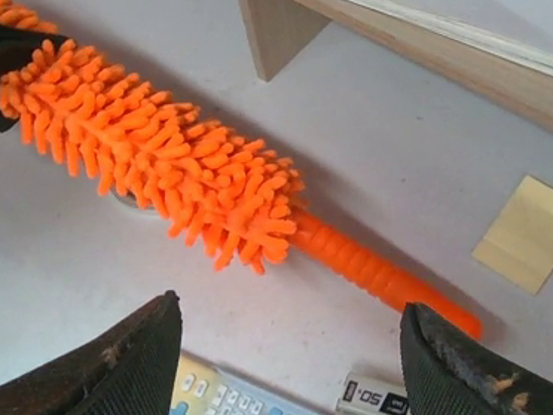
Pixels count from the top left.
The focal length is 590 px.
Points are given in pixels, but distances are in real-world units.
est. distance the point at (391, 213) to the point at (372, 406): 16 cm
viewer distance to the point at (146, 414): 12 cm
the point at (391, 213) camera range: 44 cm
